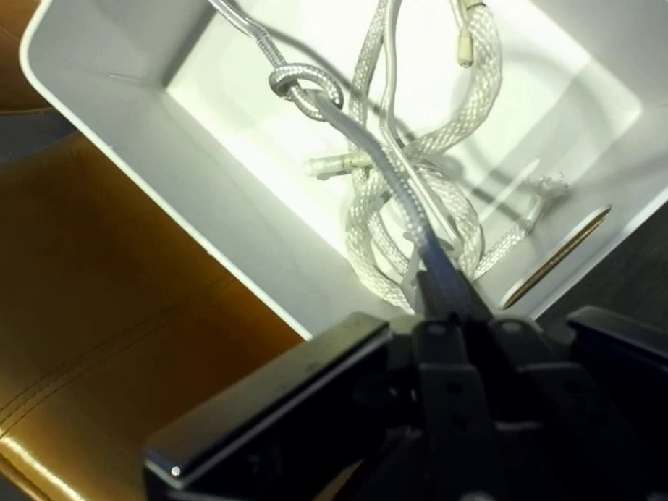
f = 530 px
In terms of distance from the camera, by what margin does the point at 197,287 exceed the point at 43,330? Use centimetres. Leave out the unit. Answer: 11.3
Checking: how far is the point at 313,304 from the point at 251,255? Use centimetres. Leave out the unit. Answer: 5.8
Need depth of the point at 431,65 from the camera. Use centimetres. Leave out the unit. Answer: 45.5
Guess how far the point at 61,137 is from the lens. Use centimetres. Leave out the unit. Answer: 52.0
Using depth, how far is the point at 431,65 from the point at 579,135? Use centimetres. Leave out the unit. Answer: 13.7
